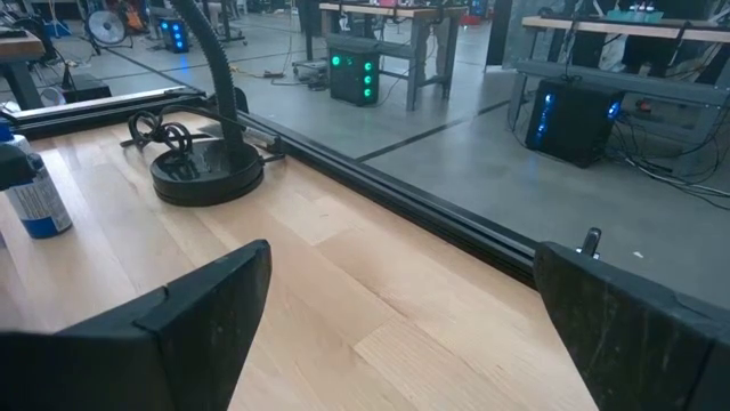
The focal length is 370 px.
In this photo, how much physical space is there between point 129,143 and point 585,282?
64.4cm

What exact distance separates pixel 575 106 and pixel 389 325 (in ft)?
7.95

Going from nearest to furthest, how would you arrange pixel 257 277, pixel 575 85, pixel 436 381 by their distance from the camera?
pixel 257 277
pixel 436 381
pixel 575 85

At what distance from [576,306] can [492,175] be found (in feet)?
7.53

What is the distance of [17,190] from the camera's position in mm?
333

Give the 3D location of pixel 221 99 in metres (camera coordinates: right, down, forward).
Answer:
(-0.165, -0.124, 0.426)

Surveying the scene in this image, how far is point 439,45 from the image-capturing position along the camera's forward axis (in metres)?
3.56

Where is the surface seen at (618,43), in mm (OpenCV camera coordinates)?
(1579, -1011, 2273)

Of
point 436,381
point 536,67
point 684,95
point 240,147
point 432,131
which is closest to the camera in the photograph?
point 436,381

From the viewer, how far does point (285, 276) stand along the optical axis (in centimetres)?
32.0

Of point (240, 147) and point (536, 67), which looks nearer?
point (240, 147)

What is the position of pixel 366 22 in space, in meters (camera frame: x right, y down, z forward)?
(0.020, -1.733, 3.462)

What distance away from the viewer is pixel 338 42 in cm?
337.1

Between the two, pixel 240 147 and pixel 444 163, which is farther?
pixel 444 163

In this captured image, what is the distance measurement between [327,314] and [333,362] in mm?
43

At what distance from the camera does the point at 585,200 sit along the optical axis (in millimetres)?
1998

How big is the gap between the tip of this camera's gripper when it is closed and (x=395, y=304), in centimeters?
19.6

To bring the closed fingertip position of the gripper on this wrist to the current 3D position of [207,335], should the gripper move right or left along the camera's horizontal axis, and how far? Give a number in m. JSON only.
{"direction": "left", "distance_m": 0.044}

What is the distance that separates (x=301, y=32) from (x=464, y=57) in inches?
79.65

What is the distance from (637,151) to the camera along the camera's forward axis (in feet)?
8.40

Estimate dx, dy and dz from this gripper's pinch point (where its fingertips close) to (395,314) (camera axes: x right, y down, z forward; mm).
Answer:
(13, 65, 177)

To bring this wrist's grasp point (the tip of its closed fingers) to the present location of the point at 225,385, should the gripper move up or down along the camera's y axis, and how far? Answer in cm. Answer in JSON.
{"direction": "down", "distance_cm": 2.5}

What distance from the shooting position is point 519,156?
2.47 m

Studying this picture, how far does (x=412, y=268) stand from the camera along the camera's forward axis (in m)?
0.33

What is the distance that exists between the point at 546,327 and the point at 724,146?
3153 mm

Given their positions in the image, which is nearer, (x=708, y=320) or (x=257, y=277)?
(x=708, y=320)

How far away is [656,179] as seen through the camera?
2.22 metres
